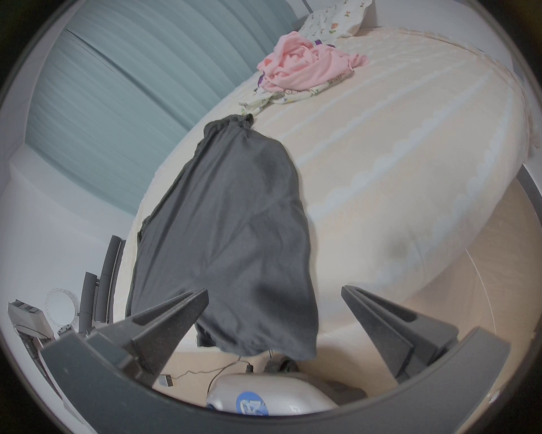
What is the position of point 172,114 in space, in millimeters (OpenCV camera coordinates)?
(-1013, -1048, 1127)

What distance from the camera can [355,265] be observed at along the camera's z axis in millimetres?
100

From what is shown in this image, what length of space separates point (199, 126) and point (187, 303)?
1104 millimetres

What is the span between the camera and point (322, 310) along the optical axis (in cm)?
10.1

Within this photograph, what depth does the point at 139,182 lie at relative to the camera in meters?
1.525

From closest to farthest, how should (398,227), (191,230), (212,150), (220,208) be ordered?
1. (398,227)
2. (220,208)
3. (191,230)
4. (212,150)

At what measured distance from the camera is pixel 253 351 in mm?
105

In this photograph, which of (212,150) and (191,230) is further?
(212,150)

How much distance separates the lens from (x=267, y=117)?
0.287m

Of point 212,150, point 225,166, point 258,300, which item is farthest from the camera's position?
point 212,150

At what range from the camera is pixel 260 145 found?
22.3 centimetres

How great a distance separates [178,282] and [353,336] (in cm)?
23.9

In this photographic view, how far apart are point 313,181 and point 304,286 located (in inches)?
4.11

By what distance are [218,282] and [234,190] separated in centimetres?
12.6

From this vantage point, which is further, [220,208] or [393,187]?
[220,208]

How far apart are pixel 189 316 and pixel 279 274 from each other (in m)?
0.076

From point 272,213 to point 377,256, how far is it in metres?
0.102

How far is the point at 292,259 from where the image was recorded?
0.121 m

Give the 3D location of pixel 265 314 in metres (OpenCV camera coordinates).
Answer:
(-0.005, 0.085, 0.114)

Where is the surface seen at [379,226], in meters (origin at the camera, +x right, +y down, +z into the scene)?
(0.086, 0.007, 0.099)

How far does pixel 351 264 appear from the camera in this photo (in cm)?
10.1

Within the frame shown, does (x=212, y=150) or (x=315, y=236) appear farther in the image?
(x=212, y=150)

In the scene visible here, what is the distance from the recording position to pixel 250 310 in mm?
122
